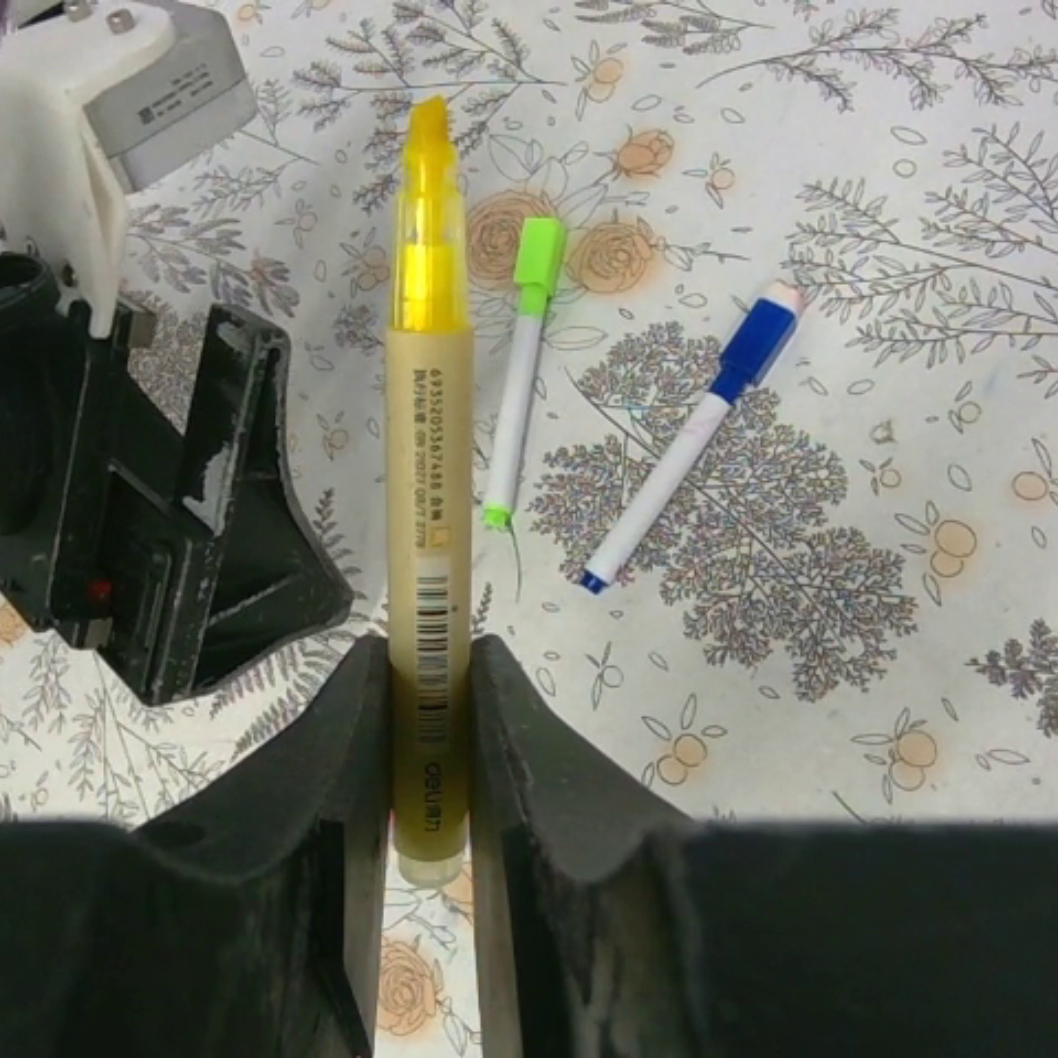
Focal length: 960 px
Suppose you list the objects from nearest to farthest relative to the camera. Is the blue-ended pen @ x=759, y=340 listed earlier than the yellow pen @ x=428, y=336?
No.

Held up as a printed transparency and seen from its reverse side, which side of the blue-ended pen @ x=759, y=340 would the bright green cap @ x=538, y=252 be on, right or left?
Right.

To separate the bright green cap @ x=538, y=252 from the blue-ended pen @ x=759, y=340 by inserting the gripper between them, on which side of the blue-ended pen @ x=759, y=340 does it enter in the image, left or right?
Left.

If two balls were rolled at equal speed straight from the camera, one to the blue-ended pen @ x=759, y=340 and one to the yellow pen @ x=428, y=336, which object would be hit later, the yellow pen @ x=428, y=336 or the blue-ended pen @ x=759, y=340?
The blue-ended pen.

